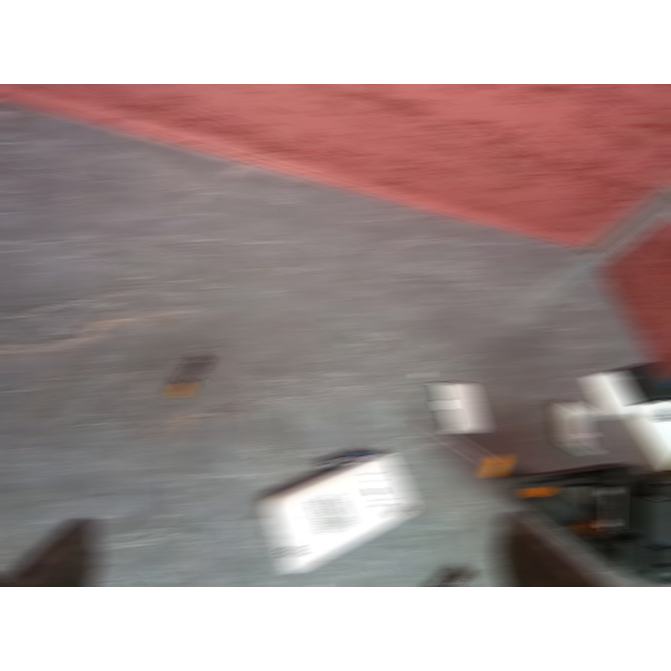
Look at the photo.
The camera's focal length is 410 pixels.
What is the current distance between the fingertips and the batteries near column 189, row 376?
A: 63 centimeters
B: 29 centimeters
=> B: 29 centimeters
